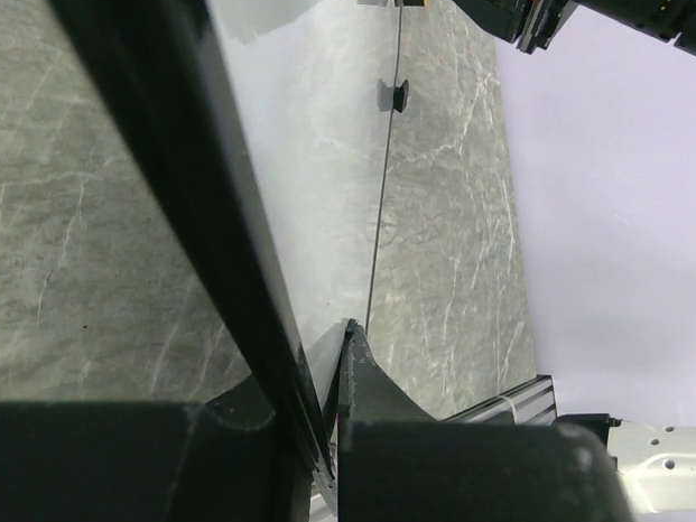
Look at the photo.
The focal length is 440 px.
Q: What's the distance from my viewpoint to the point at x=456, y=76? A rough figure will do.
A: 61 centimetres
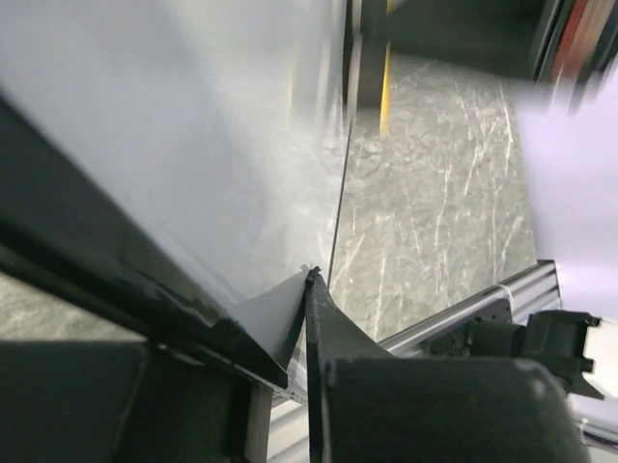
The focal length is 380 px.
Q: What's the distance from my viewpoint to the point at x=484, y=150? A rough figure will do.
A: 56 centimetres
